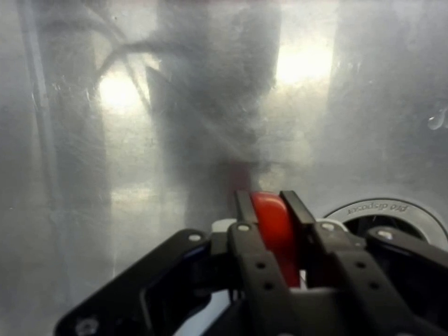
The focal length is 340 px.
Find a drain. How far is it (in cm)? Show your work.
Pixel: (364, 215)
Opposite edges: (335, 210), (443, 228)
Size in pixels = √((443 − 335)² + (228 − 210)²) = 109 px
Physical size ≈ 7.8 cm
Distance = focal length × physical size / size in pixels = 340 × 7.8 / 109 = 24.3 cm
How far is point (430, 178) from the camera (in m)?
0.226
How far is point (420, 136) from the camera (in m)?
0.217
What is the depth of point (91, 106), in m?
0.208
